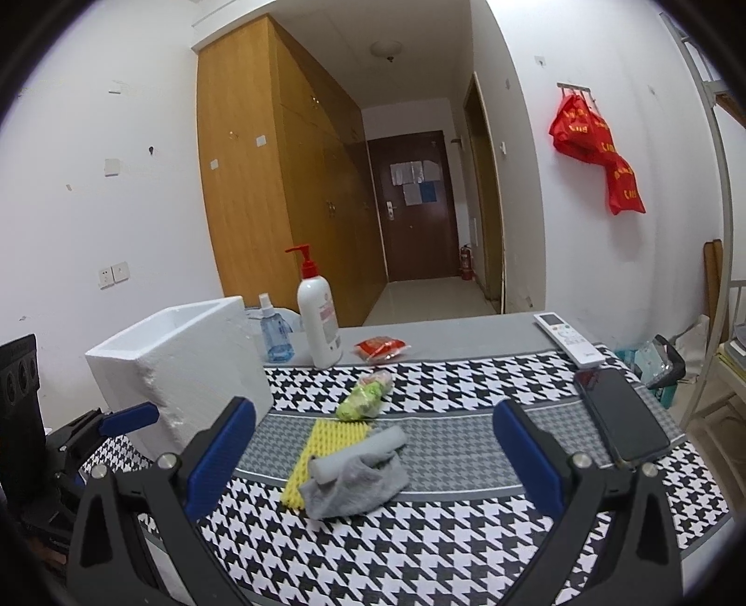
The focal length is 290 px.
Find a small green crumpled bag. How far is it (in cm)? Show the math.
Location: (366, 398)
Endpoints: (353, 387), (381, 410)
Apparent size = √((381 − 353)² + (410 − 387)²) = 36 px
Physical size ≈ 4.3 cm
Distance from the camera = focal length × physical size / apparent size = 290 × 4.3 / 36 = 34.6 cm
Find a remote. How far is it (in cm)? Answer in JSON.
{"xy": [566, 337], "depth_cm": 37.2}
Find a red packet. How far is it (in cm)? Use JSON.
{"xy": [383, 350], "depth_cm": 44.1}
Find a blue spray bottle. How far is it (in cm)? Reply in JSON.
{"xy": [275, 336], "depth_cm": 49.7}
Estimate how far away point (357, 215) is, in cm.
277.3
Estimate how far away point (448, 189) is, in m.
3.429
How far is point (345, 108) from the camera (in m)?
2.524
